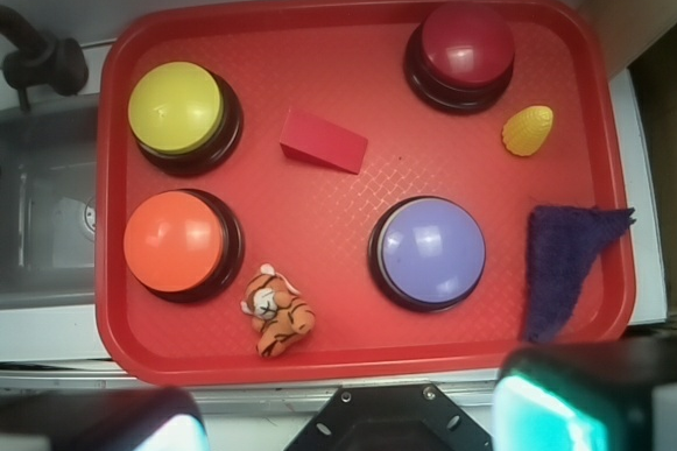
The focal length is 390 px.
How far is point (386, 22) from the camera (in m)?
0.31
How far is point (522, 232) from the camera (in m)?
0.30
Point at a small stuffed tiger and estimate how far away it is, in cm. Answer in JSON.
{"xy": [277, 312], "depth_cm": 26.8}
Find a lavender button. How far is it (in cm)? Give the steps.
Position in the image: (430, 251)
Edges: (396, 207), (464, 298)
Span in pixels = sqrt((464 - 396)^2 + (298 - 207)^2) = 114 px
Actual span ≈ 7.9 cm
Distance = focal length * actual span / span in pixels = 390 * 7.9 / 114 = 27.0 cm
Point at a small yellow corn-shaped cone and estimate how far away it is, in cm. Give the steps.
Position in the image: (527, 129)
Edges: (508, 150), (549, 109)
Span in pixels = sqrt((549 - 508)^2 + (150 - 109)^2) = 58 px
Actual span ≈ 4.2 cm
Distance = focal length * actual span / span in pixels = 390 * 4.2 / 58 = 28.2 cm
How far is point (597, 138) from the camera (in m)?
0.30
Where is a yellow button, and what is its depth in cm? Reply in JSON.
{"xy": [178, 107], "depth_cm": 27.0}
